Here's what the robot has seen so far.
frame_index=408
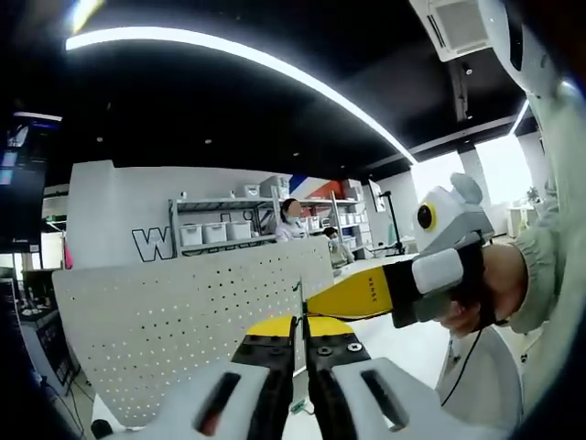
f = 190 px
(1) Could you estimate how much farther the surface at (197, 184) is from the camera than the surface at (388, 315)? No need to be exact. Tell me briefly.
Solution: It's 81 inches farther away.
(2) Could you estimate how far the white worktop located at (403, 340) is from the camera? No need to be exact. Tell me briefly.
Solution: About 18 inches from the camera.
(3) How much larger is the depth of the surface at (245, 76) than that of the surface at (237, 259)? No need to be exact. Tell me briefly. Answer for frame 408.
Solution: 46 inches more distance.
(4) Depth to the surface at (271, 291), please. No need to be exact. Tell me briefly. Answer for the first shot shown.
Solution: 17 inches or so.
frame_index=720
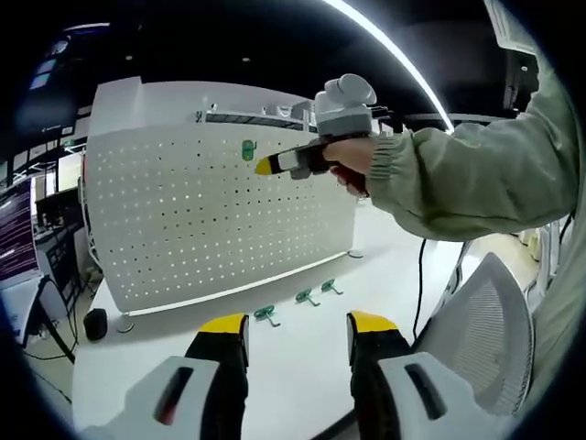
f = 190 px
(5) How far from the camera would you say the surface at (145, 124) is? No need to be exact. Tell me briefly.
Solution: Somewhere near 69 inches.
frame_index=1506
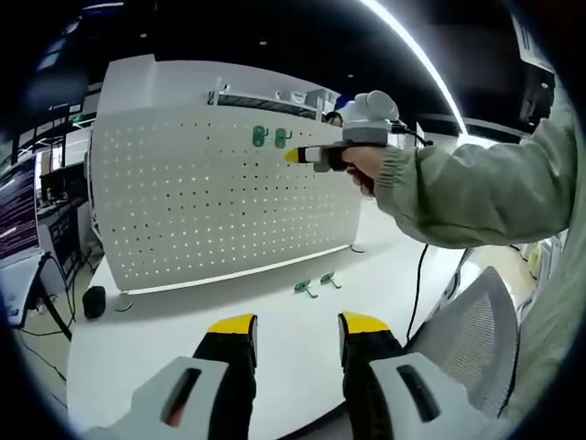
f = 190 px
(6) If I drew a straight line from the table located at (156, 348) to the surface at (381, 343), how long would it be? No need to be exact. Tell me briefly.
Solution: Roughly 13 inches in a straight line.
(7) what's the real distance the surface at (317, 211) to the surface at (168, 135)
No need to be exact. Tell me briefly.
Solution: Roughly 15 inches in a straight line.
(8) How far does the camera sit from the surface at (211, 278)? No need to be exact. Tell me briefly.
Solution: The surface at (211, 278) sits about 16 inches away.
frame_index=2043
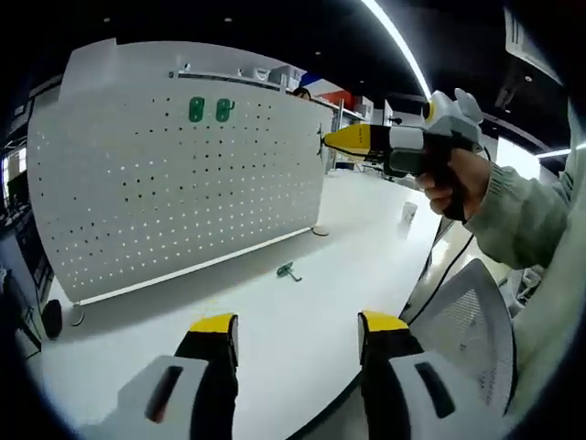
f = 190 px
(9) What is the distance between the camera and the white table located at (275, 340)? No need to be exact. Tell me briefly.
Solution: The white table located at (275, 340) sits about 10 inches away.
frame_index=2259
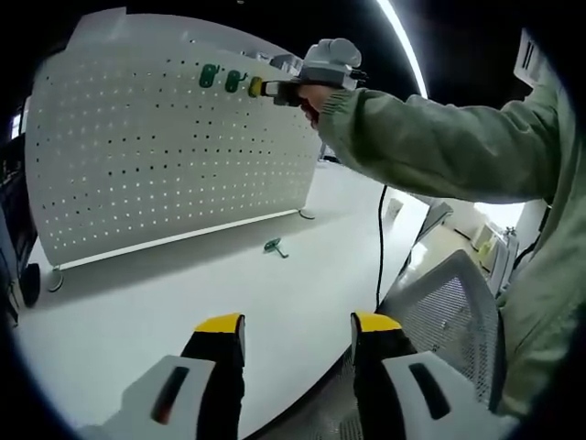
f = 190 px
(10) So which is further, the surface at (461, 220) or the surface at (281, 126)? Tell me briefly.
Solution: the surface at (461, 220)
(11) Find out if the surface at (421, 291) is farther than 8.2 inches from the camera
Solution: Yep.
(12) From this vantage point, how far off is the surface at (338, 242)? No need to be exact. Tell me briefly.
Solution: Around 20 inches.
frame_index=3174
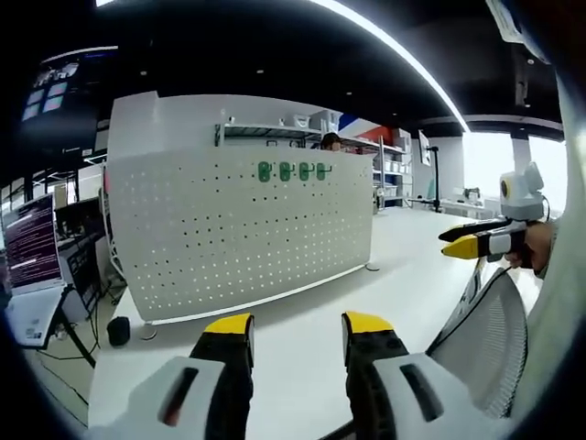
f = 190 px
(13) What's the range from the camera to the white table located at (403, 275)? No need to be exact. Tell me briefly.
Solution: About 21 inches.
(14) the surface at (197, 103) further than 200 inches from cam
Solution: Nope.
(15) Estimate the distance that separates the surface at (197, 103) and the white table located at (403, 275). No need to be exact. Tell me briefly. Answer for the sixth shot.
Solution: The distance is about 124 inches.
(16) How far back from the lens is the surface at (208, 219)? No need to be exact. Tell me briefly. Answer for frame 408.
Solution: Roughly 107 inches from the viewpoint.
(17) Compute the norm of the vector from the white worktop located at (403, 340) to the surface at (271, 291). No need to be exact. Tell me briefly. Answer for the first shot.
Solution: They're about 17 inches apart.
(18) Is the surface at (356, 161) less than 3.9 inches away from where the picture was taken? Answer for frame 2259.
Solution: Nope.
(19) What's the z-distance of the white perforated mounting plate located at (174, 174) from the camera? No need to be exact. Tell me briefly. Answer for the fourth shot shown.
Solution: About 11 inches from the camera.
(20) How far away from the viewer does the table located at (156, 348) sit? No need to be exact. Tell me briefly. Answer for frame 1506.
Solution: About 8 inches.
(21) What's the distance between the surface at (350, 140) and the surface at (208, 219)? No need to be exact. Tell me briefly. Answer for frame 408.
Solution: ~117 inches
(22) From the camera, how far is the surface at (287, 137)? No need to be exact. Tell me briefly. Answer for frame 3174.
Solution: Maybe 119 inches.
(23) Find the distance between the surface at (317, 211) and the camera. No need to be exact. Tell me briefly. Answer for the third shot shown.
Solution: It's about 20 inches away.
